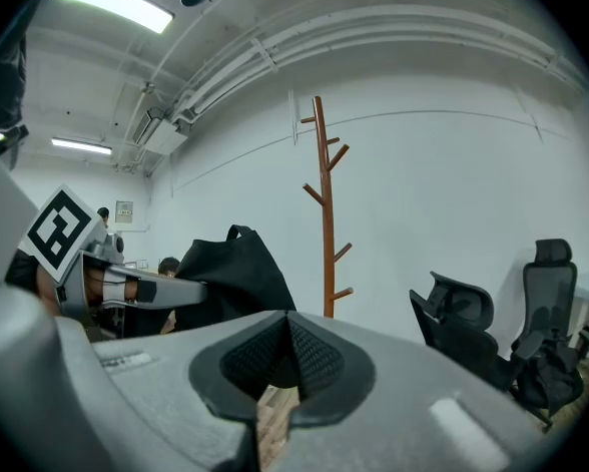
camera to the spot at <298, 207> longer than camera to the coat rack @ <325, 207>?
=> Yes
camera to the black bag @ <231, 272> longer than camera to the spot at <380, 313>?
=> No
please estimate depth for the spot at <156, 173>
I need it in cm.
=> 267.2 centimeters
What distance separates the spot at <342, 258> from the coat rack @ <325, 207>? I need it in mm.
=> 724 millimeters
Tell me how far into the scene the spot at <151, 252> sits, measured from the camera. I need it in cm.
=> 278.5 centimeters
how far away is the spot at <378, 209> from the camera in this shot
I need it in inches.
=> 38.0 inches
